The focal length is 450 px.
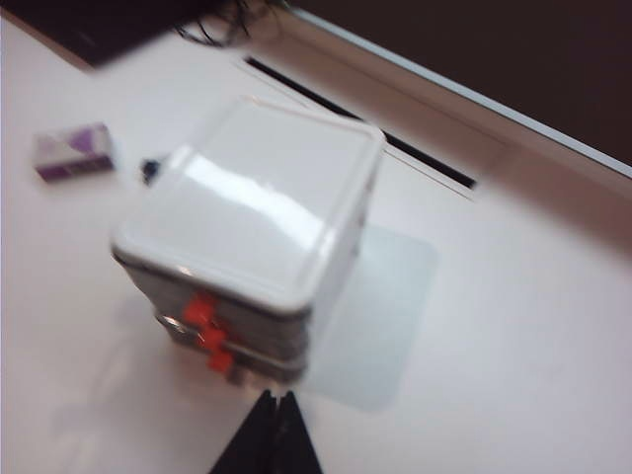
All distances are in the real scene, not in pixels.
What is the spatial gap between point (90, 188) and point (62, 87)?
0.623 feet

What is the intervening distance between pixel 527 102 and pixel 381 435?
413mm

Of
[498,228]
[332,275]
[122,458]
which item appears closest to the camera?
[332,275]

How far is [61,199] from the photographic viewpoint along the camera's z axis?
1.574 feet

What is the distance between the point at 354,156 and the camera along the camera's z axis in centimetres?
31.7

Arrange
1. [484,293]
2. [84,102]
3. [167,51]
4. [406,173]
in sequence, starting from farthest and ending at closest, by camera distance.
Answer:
[167,51]
[84,102]
[406,173]
[484,293]

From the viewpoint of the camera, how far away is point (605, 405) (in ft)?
1.244

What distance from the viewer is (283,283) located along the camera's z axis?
256 mm

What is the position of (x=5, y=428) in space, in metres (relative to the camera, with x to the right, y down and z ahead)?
(-0.246, 0.150, 0.347)

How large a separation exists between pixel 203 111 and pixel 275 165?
308 mm

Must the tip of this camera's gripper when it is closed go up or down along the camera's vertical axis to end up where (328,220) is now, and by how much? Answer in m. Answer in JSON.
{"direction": "up", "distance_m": 0.047}

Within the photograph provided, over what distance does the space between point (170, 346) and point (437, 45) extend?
465mm

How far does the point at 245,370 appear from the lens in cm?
38.2

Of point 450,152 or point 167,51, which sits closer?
point 450,152

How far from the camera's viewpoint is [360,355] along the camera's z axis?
395 mm

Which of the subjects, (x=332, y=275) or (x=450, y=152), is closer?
(x=332, y=275)

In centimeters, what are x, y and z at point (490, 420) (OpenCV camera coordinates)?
(13.8, 15.1, 36.9)

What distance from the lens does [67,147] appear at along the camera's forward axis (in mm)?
487

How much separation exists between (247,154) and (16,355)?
26.9cm

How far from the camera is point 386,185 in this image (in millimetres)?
513

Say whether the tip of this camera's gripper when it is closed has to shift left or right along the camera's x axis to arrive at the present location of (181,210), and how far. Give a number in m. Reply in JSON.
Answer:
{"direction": "left", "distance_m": 0.080}

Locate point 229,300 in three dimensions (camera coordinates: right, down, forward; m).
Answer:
(-0.054, 0.038, 0.263)

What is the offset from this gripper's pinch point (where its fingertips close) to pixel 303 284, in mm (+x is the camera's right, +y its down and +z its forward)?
(-1, -9, 161)

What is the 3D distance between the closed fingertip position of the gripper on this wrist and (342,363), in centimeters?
30.4

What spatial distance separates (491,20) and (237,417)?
47.6 centimetres

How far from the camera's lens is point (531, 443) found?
0.359 meters

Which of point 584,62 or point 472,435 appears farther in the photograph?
point 584,62
